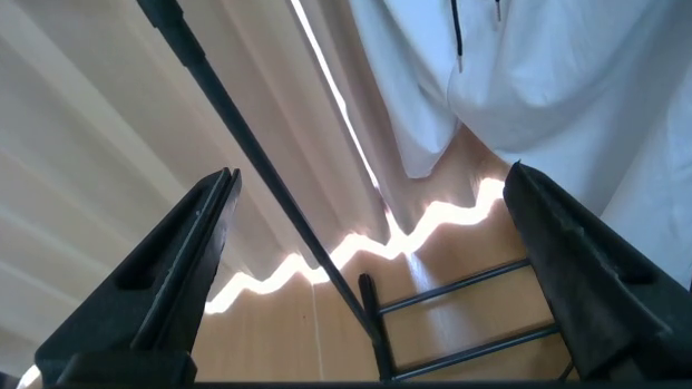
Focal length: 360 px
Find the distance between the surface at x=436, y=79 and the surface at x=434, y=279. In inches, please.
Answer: 23.7 in
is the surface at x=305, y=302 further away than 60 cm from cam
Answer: Yes
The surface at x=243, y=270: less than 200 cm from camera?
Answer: Yes
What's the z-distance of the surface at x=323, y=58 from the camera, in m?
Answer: 0.666 m
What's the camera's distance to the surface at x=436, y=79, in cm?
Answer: 44.9 cm
